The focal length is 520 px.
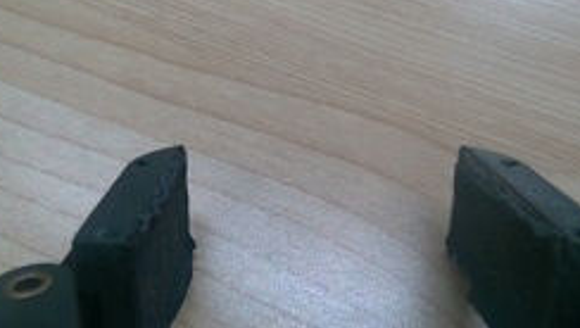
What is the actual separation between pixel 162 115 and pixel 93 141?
0.017 meters

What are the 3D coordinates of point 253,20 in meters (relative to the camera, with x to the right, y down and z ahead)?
(-0.010, -0.040, 0.142)

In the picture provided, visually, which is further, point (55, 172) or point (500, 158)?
point (55, 172)

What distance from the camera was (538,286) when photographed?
70 millimetres

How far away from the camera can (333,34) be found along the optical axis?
140 mm

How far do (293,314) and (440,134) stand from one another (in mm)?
56

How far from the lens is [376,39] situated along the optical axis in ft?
0.456

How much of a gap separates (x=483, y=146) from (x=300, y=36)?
5.5 cm

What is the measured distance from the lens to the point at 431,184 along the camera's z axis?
0.118 meters

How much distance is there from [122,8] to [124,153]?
48 millimetres

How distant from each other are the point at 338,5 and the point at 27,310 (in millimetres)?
115

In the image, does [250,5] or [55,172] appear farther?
[250,5]

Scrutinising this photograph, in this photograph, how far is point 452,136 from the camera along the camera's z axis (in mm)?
124

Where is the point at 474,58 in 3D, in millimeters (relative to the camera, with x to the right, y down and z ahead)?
(48, -28, 136)

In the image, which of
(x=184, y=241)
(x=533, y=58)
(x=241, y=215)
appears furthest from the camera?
(x=533, y=58)

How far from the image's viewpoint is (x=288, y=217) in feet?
0.371

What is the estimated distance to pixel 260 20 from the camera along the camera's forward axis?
0.142 meters

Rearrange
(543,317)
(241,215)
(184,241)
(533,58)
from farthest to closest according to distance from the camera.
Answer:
(533,58), (241,215), (184,241), (543,317)

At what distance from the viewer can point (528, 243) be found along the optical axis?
7.1cm

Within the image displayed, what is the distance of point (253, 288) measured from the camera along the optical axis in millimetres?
105

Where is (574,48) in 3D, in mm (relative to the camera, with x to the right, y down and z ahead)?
(76, -31, 138)

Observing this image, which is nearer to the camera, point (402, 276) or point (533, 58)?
point (402, 276)

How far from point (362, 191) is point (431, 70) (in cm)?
4.1
